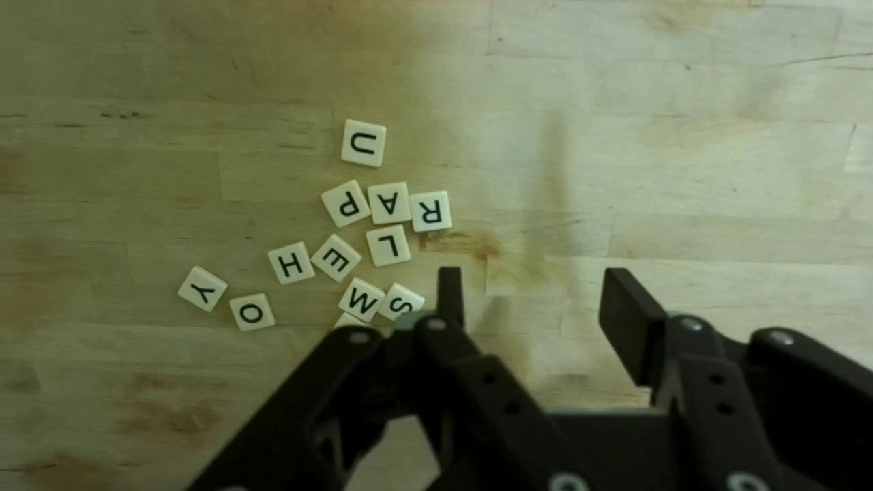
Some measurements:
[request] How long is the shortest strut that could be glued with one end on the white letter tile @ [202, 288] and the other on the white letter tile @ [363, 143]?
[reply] 0.091 m.
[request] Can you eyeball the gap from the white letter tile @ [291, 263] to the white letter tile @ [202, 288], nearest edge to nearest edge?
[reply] 0.027 m.
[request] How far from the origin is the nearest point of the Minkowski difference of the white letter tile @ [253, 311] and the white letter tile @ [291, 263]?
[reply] 0.012 m.
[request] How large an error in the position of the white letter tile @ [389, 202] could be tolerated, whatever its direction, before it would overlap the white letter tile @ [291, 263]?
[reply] 0.038 m.
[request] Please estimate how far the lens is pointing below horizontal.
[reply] 70 deg.
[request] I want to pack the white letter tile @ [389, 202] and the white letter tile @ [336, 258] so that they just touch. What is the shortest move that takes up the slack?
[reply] 0.019 m.
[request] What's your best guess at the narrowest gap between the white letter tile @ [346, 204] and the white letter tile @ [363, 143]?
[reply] 0.009 m.
